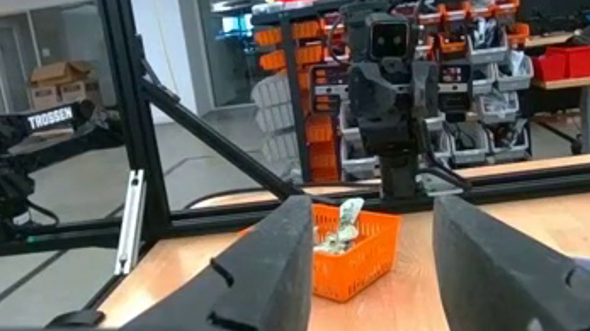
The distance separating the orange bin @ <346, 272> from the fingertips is 44 centimeters.
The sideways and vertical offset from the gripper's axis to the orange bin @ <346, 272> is 2 centimeters right and 26 centimeters down.
